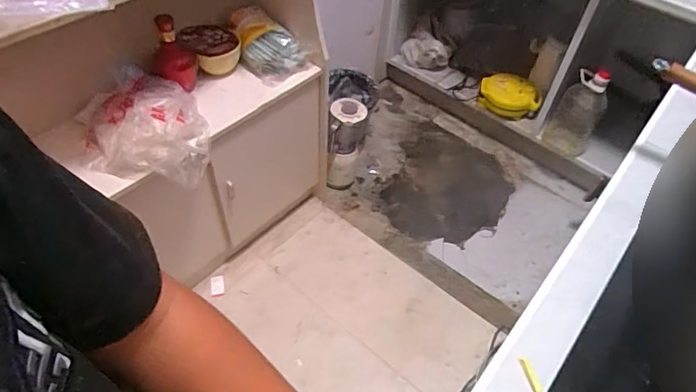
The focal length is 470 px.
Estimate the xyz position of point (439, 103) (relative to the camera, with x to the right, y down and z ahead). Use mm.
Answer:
(404, -407, 2082)

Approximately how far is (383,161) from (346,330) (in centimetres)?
75.8

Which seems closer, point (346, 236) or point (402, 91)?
point (346, 236)

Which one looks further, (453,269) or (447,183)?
(447,183)

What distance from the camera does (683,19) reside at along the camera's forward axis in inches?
52.82

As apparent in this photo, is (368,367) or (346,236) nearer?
(368,367)

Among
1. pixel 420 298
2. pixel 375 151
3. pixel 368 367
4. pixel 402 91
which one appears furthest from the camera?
pixel 402 91

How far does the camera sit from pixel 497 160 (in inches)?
76.18

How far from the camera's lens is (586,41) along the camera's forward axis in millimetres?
1589

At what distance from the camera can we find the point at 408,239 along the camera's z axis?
169.5cm

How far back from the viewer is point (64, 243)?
10.68 inches

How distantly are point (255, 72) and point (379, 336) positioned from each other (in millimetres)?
857

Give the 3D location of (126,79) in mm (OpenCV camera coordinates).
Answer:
(-565, -298, 1205)

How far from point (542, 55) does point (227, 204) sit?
138.5 cm

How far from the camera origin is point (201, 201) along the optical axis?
112.9cm

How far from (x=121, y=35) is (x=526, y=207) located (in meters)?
1.441

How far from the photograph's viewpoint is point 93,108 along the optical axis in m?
1.152

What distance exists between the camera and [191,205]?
3.579 ft

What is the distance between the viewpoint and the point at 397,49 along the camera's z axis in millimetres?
2095

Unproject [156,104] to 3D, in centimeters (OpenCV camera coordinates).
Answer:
(-46.9, -22.4, 115.7)

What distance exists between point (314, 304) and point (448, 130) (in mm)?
984

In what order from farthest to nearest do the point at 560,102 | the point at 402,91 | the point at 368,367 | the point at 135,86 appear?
the point at 402,91 > the point at 560,102 > the point at 368,367 > the point at 135,86

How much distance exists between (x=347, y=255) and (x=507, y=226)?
604 mm
